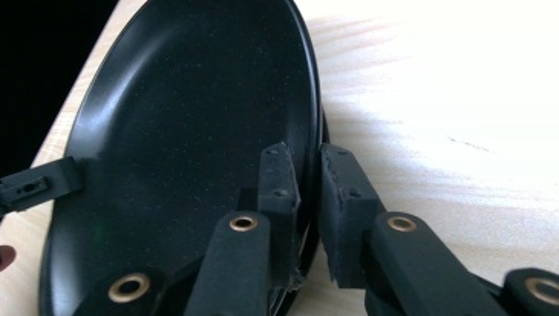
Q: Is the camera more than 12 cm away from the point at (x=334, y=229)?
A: No
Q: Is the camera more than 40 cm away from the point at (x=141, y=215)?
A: No
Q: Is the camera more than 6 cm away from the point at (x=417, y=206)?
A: Yes
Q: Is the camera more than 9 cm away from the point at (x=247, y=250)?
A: No
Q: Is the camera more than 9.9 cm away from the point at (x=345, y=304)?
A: Yes
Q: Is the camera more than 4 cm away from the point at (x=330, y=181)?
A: Yes
